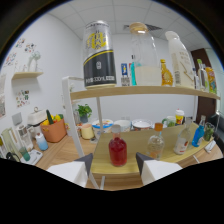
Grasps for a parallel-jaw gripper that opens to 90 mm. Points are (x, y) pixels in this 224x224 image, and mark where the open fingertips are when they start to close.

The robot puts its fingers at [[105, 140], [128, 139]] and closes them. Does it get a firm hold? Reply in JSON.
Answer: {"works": true}

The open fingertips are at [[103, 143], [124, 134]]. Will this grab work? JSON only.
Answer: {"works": true}

